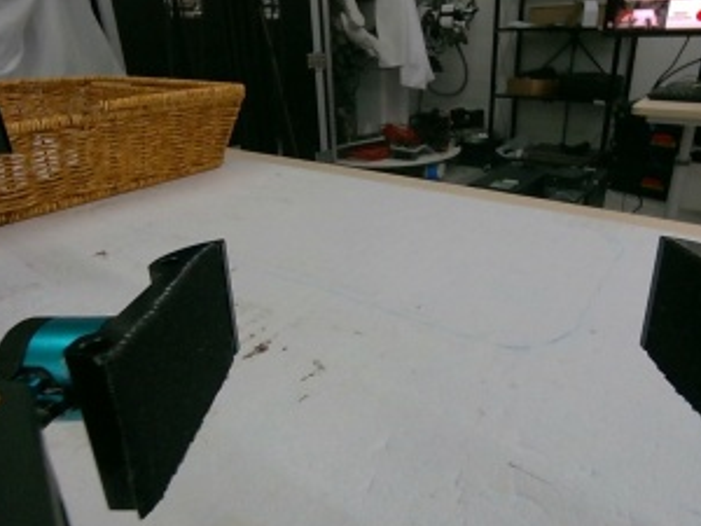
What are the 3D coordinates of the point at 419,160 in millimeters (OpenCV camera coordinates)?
(385, -566, 2784)

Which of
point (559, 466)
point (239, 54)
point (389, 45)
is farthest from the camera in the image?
point (389, 45)

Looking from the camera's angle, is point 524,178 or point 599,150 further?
point 599,150

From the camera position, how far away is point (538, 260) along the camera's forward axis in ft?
1.020

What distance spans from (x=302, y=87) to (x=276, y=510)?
2.363 metres

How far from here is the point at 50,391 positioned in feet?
0.209

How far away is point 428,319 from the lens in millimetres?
256

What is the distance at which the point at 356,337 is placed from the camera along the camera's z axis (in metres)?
0.243

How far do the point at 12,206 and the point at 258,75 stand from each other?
1.803m

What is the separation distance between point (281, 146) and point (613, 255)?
80.74 inches

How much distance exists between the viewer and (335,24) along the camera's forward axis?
2654 mm

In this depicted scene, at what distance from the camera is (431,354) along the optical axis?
0.746 ft

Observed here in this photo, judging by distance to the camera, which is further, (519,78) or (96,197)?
(519,78)

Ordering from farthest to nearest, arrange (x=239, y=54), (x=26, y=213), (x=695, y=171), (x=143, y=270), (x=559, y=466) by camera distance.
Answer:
(x=239, y=54) > (x=695, y=171) > (x=26, y=213) > (x=143, y=270) > (x=559, y=466)

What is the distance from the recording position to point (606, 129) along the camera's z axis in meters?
2.729

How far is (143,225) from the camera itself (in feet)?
1.344

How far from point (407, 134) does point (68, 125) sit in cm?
257.5

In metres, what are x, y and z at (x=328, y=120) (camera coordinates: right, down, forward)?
(-0.103, -0.696, 2.506)

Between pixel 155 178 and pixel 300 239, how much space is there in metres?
0.226

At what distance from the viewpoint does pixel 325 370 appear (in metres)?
0.222

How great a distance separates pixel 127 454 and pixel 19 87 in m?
0.738

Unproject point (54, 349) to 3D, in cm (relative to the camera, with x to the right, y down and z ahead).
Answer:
(-3.6, 1.1, 6.5)

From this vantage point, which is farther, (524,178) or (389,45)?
(389,45)
